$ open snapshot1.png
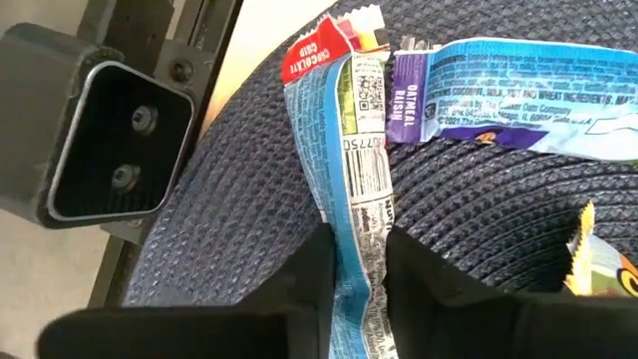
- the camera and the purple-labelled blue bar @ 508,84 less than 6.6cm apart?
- Nope.
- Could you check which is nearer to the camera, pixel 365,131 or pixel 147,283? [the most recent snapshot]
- Pixel 365,131.
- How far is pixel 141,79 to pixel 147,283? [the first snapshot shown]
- 7.9cm.
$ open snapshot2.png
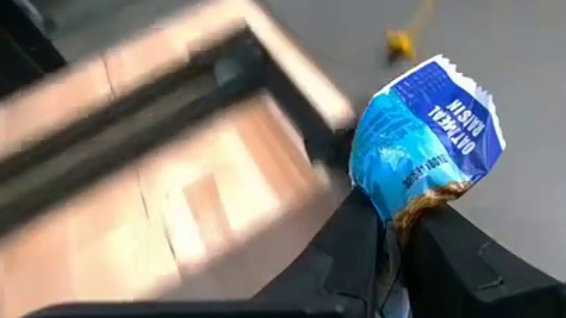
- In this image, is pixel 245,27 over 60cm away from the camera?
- Nope.
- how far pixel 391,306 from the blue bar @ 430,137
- 3.5cm.
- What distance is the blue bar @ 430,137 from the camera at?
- 8.7cm.
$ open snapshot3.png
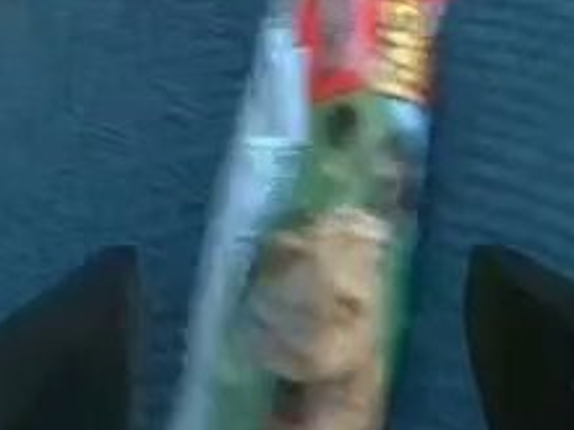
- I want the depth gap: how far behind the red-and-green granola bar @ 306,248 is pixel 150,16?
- 4.7cm.
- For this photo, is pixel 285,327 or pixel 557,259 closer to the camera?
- Pixel 285,327.
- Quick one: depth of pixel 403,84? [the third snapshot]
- 14.7cm.
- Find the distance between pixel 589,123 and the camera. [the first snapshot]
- 9.3cm.
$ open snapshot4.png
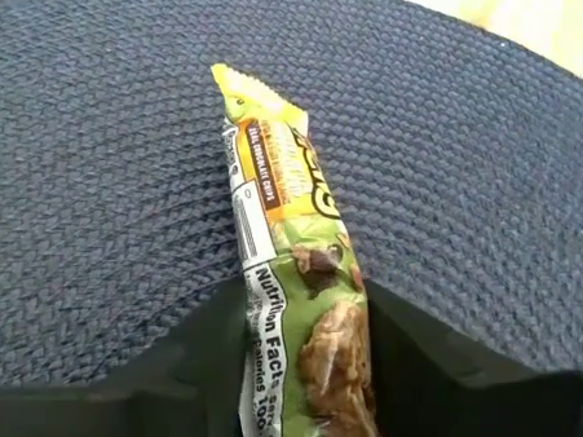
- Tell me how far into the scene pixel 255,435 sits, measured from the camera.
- 8.4cm.
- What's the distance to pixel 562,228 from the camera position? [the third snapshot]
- 15.8cm.
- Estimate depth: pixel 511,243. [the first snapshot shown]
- 11.3cm.
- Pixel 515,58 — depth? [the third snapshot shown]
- 17.1cm.
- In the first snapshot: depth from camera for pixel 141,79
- 8.9cm.
